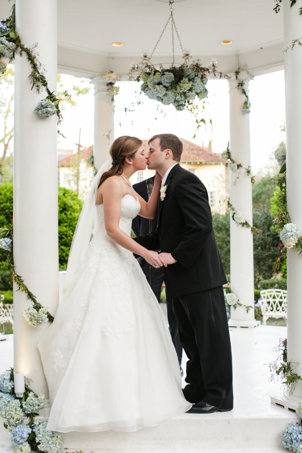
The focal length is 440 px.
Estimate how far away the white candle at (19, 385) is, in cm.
356.1
